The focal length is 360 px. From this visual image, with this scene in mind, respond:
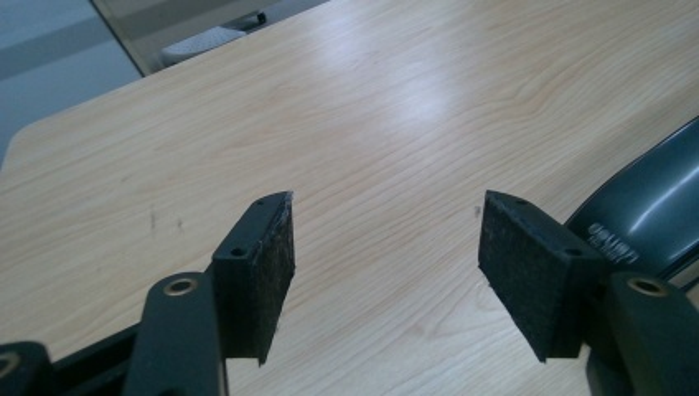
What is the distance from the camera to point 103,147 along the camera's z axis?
0.373 m

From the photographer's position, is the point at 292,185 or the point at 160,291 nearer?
the point at 160,291

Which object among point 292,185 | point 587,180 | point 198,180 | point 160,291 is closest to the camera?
point 160,291

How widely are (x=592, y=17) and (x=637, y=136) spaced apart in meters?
0.183

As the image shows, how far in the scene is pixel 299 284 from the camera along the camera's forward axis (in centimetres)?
22.3

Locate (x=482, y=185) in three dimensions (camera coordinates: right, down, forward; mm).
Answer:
(91, -8, 247)

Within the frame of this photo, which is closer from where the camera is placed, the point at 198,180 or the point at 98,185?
the point at 198,180

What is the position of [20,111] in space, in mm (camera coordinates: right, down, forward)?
(-1073, -280, 1157)

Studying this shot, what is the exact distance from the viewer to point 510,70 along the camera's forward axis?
32.7cm

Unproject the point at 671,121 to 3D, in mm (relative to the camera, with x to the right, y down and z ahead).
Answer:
(227, -54, 251)

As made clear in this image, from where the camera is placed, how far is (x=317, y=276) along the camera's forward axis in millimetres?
225

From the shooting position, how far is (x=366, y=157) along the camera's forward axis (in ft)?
0.942

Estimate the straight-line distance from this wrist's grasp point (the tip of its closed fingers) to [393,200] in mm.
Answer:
141

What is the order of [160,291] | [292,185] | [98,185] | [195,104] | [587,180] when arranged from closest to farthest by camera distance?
[160,291]
[587,180]
[292,185]
[98,185]
[195,104]

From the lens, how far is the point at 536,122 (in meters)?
0.276

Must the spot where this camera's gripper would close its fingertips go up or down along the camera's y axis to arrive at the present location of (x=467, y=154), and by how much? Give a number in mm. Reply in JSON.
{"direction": "up", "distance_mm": 40}

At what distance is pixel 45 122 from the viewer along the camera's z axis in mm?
438

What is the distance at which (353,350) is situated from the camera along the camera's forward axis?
0.190m

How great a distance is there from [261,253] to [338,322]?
0.462ft

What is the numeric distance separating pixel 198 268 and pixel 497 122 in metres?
0.249

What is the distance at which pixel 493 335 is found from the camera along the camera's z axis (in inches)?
7.15

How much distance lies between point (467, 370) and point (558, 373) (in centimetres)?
4.1

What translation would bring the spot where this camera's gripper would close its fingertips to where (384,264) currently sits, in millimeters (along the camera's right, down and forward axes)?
(12, 34, 107)

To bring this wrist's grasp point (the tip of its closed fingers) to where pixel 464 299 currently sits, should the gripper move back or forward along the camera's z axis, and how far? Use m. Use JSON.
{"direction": "forward", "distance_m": 0.083}

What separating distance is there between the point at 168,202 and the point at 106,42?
46.90 inches

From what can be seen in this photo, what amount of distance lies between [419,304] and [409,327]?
1.4 cm

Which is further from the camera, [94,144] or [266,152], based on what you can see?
[94,144]
